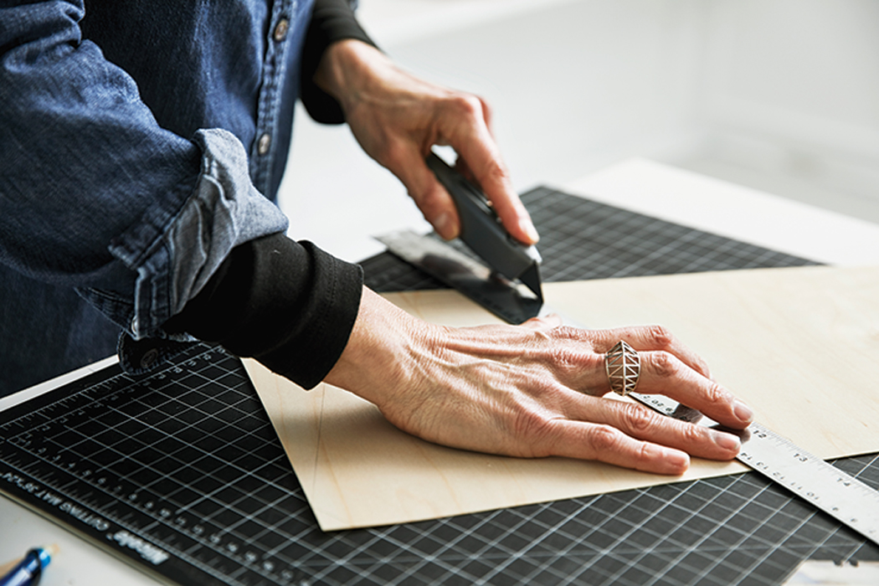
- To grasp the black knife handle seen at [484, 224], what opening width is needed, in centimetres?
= 2.7
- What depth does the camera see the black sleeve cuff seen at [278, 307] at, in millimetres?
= 605
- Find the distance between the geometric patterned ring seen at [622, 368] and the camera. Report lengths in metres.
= 0.650
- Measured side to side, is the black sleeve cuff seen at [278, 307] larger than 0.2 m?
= no
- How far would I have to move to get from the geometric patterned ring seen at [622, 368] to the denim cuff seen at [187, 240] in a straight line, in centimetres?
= 22.3
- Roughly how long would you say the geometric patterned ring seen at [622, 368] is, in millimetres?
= 28
